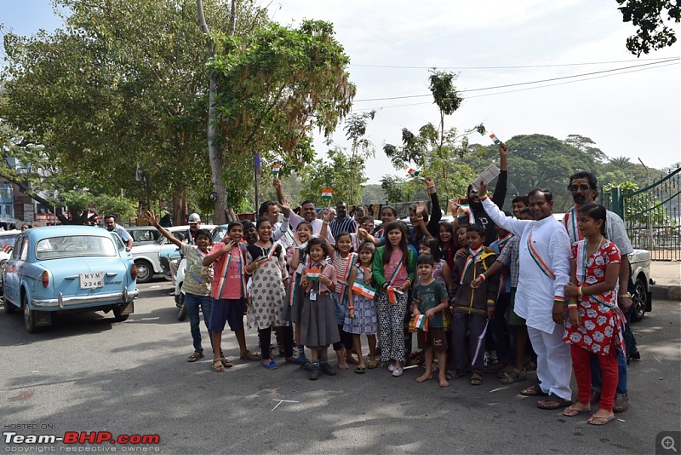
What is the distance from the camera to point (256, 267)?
6355 mm

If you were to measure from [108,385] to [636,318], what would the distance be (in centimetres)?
710

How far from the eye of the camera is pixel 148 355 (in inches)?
282

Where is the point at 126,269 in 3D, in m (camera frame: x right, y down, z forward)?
(-3.46, 0.68, 9.05)

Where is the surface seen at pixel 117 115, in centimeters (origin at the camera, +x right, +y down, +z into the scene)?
(-766, -384, 1917)

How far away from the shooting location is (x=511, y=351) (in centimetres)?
584

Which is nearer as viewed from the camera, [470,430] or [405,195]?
[470,430]

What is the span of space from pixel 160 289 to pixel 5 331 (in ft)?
16.0

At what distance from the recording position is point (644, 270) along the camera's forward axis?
817 centimetres

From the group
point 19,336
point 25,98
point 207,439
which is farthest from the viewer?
point 25,98

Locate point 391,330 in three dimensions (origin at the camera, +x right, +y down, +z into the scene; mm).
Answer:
(551, 1115, 6078)

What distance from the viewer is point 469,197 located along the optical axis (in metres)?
6.25

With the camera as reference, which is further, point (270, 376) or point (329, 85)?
point (329, 85)

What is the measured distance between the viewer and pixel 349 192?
26609 mm

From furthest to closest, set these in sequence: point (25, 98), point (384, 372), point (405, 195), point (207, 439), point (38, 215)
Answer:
1. point (38, 215)
2. point (405, 195)
3. point (25, 98)
4. point (384, 372)
5. point (207, 439)

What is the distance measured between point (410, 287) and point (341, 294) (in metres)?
0.77

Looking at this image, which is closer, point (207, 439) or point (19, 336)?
point (207, 439)

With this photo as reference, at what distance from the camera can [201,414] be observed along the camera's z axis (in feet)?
16.1

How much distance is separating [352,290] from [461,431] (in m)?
2.15

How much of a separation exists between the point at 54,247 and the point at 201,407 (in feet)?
18.0

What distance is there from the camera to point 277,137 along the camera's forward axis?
18703mm

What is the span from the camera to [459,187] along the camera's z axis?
69.3ft

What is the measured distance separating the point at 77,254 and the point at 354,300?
540cm
